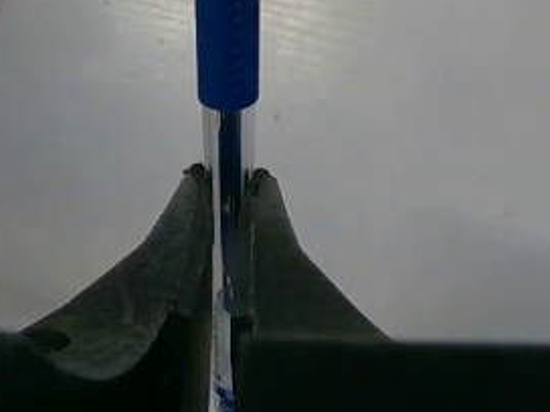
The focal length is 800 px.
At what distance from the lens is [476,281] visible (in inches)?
12.72

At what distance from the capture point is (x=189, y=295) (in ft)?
0.300

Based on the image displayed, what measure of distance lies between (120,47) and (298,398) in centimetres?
32.2

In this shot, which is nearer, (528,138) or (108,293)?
(108,293)

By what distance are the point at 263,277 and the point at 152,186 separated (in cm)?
25.3

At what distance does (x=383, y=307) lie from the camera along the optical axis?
1.088 feet

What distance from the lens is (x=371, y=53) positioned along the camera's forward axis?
31.9 cm

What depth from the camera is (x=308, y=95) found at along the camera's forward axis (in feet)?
1.070

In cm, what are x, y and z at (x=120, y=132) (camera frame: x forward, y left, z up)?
(34.4, 6.7, 3.3)

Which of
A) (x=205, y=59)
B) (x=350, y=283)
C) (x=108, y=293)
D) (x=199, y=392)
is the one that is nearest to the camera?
(x=199, y=392)

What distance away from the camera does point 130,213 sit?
1.139 ft

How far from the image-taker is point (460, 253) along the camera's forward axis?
1.059ft

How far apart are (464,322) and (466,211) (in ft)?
0.145

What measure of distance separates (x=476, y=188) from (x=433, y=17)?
71 mm

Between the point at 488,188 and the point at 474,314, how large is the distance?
5.0 centimetres

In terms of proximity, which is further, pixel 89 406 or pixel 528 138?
pixel 528 138

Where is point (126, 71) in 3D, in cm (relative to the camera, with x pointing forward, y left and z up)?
(34.0, 6.5, 5.9)

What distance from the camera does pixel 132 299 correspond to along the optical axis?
0.089 m

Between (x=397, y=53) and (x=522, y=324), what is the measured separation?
0.118 metres

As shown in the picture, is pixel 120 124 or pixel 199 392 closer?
pixel 199 392

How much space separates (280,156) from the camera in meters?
0.331

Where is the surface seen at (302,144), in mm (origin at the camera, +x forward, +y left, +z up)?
(329, -11, 26)

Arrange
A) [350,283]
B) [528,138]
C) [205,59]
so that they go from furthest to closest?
[350,283] → [528,138] → [205,59]
